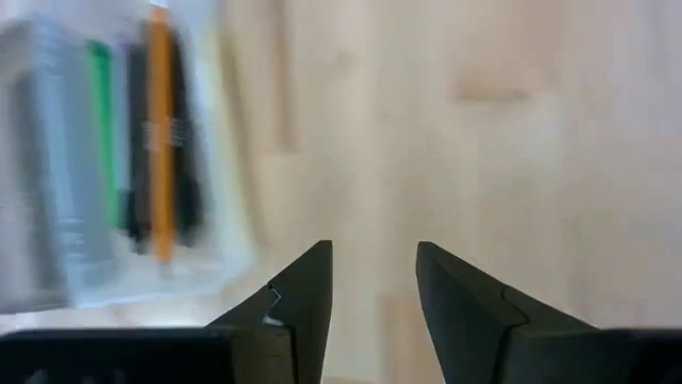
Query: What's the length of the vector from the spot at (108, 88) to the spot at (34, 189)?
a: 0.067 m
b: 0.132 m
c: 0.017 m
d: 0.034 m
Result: b
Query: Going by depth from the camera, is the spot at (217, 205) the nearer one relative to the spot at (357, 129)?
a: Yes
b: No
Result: b
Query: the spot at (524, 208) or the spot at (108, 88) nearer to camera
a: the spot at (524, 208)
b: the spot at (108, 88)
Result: a
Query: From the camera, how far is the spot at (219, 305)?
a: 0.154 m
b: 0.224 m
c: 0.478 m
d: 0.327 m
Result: b
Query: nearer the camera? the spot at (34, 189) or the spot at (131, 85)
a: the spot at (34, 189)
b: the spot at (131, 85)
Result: b
